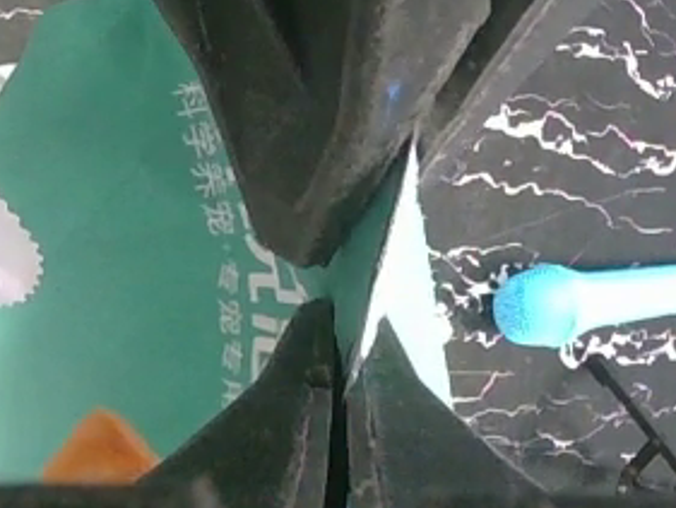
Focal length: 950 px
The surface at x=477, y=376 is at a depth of 58 cm.
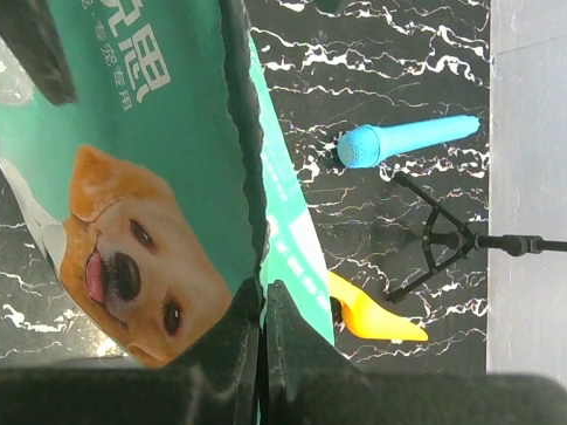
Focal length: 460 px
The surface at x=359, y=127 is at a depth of 54 cm.
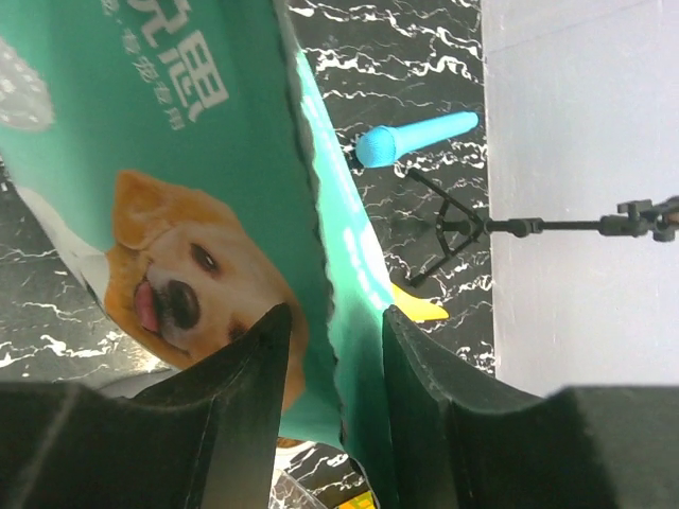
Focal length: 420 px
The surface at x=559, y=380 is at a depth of 66 cm.
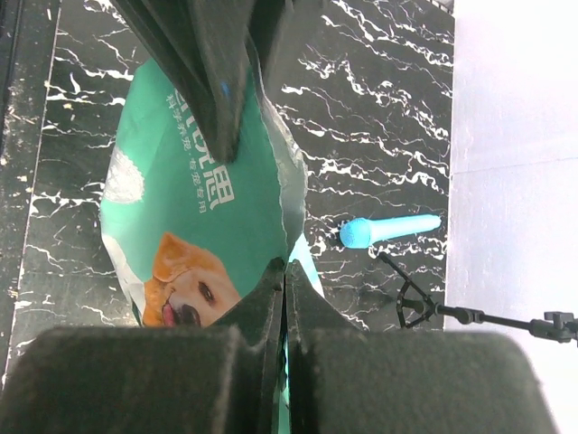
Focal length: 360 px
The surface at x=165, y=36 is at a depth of 12 cm.
